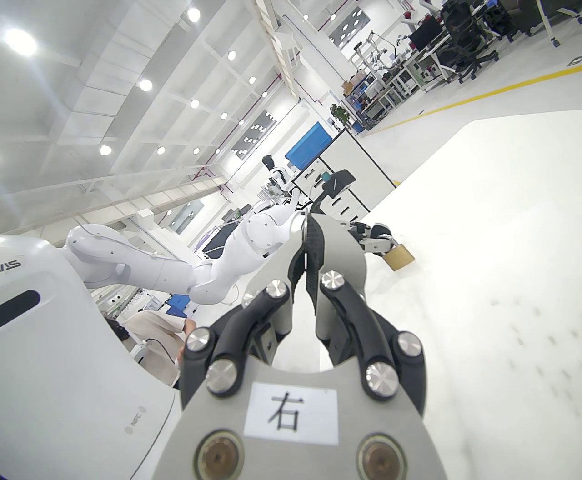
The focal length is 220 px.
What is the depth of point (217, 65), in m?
3.906
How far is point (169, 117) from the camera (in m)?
3.920
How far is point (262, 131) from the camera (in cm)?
589.7
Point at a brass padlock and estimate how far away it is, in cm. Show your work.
Position in the image: (398, 257)
Edges: (386, 261), (404, 246)
Span in the image = sqrt((404 - 386)**2 + (261 - 246)**2) = 23 px
Actual span ~ 4.0 cm
Depth = focal length * actual span / span in the image = 220 * 4.0 / 23 = 38.3 cm
